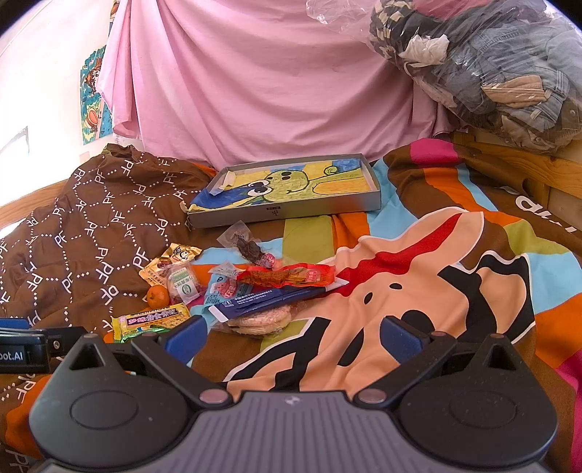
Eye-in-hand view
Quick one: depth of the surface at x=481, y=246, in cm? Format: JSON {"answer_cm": 24.3}
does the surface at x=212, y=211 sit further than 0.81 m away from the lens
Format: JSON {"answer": false}
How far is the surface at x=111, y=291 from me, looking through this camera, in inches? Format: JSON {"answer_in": 13.1}
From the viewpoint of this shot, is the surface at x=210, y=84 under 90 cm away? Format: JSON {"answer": true}
